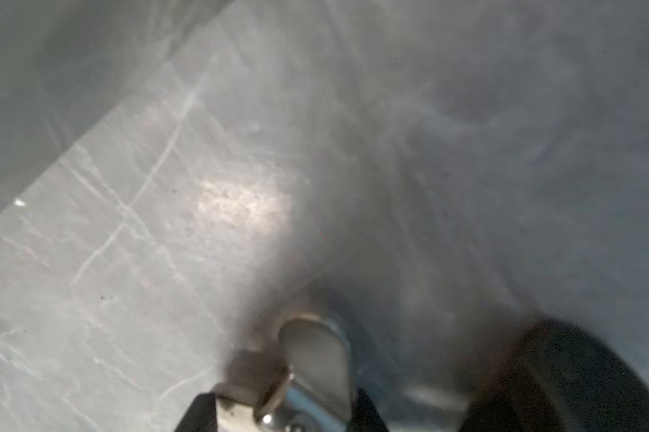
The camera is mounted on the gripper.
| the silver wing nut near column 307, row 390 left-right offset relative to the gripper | 0.7 centimetres right |
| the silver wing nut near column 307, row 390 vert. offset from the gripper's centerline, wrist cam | 1.4 centimetres up |
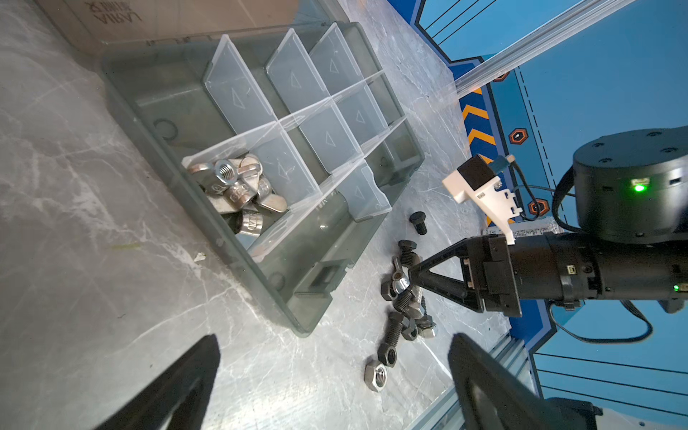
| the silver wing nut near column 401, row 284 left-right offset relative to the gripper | 8.8 centimetres right |
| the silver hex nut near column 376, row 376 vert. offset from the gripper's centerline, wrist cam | 17.2 centimetres down |
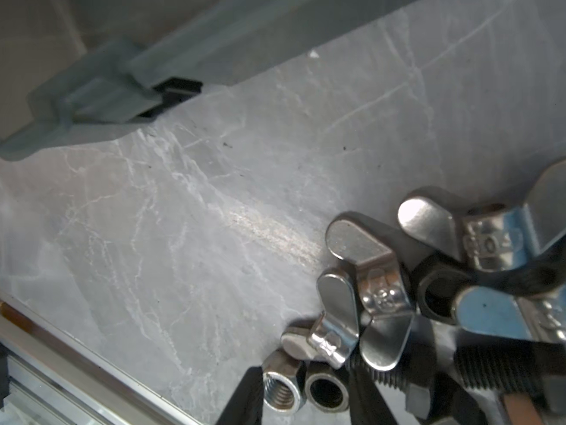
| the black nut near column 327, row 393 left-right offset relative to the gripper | 1.0 centimetres right |
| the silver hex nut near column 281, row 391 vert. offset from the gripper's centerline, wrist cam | 4.4 centimetres down |
